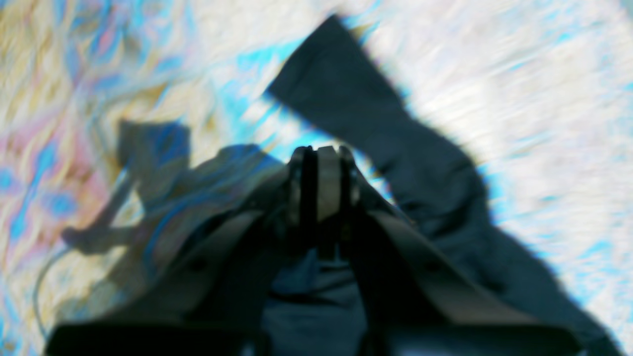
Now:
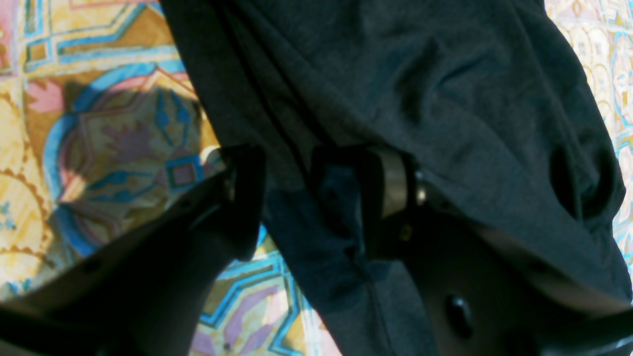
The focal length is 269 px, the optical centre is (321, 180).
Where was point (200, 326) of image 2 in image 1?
hidden
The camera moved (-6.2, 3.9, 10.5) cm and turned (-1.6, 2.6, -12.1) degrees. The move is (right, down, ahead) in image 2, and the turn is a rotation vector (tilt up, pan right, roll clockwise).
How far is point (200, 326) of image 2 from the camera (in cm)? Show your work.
In image 1: hidden, so can't triangulate
Depth by eye ≈ 11.6 cm
